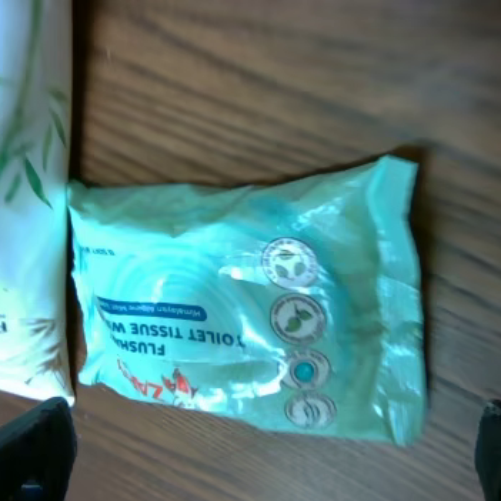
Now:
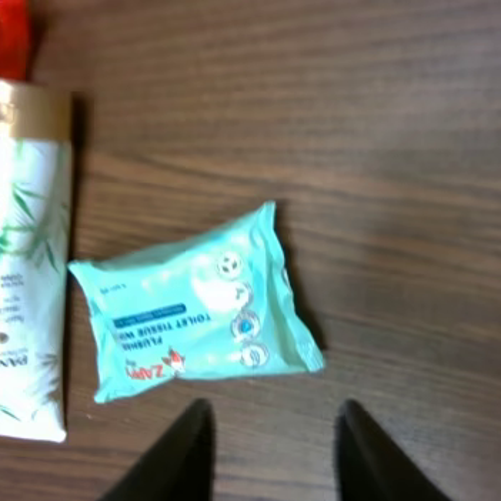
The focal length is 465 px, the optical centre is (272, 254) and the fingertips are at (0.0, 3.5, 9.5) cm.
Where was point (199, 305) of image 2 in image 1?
[228, 319]
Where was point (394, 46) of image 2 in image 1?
out of view
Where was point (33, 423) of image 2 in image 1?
[29, 387]
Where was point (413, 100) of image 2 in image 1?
out of view
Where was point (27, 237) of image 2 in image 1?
out of view
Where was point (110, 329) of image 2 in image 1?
[96, 306]
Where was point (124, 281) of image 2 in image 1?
[113, 246]
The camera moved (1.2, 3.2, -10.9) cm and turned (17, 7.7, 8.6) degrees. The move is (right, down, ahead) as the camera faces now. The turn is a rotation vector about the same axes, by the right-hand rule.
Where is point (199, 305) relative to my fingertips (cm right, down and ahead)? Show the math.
Match in image 1: (228, 319)
Lens distortion: small
Without the rotation = (228, 319) rotated by (-17, -7.7, -8.6) degrees = (179, 485)
Disparity in y = 485 - 305 = 180 px
Pixels from centre = 485 - 254 = 231 px
Depth = (focal length * move down - pixels from centre * move ahead) / disparity = (465 * 3.2 - 231 * (-10.9)) / 180 = (1488 - (-2517.9)) / 180 = 4005.9 / 180 = 22.3 cm
Right of the camera = (x - centre x) * depth / focal length = (199 - 272) * 22.3 / 465 = -3.5 cm
Down from the camera = (y - centre y) * depth / focal length = (305 - 254) * 22.3 / 465 = 2.4 cm
Offset = (right, down, depth) - fingertips = (-3.5, 2.4, 22.3) - (0.0, 3.5, 9.5) = (-3.5, -1.1, 12.8) cm
Between the fingers? no
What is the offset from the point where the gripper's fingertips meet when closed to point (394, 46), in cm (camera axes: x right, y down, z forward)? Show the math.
Match in image 1: out of view, so can't triangulate
Estimated depth ≈ 20.6 cm
Right of the camera = (x - centre x) * depth / focal length = (394 - 272) * 20.6 / 465 = 5.4 cm
Down from the camera = (y - centre y) * depth / focal length = (46 - 254) * 20.6 / 465 = -9.2 cm
Offset = (right, down, depth) - fingertips = (5.4, -9.2, 20.6) - (0.0, 3.5, 9.5) = (5.4, -12.7, 11.1) cm
Between the fingers? no
